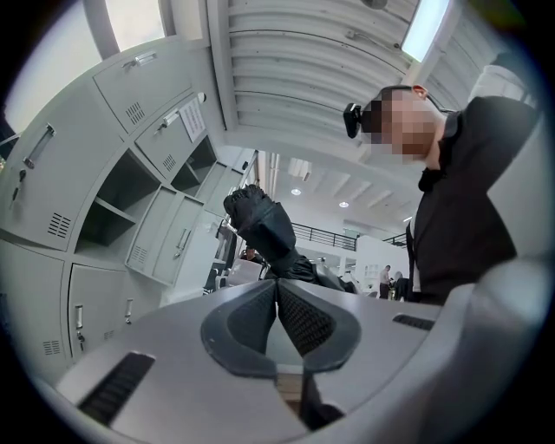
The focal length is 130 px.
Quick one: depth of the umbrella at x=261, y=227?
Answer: Approximately 0.21 m
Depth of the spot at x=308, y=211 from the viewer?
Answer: Approximately 6.15 m
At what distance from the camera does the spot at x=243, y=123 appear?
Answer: Approximately 1.61 m
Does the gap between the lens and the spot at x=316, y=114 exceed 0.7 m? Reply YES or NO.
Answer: YES
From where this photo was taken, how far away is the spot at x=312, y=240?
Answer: Approximately 6.30 m
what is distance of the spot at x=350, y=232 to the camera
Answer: Approximately 6.11 m
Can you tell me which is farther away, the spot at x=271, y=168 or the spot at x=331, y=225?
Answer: The spot at x=331, y=225
